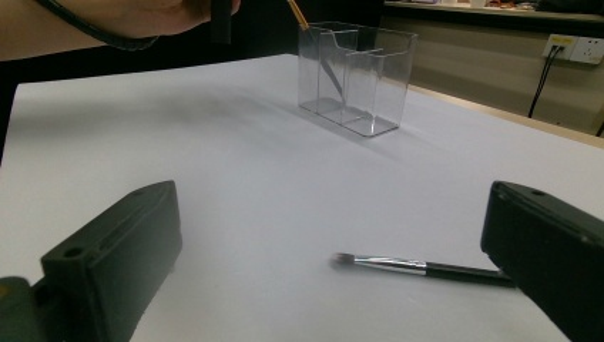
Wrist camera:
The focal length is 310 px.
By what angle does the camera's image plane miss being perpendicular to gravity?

59°.

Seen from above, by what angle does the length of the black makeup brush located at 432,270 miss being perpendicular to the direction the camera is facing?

10°.

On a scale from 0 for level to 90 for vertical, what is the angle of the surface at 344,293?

0°.

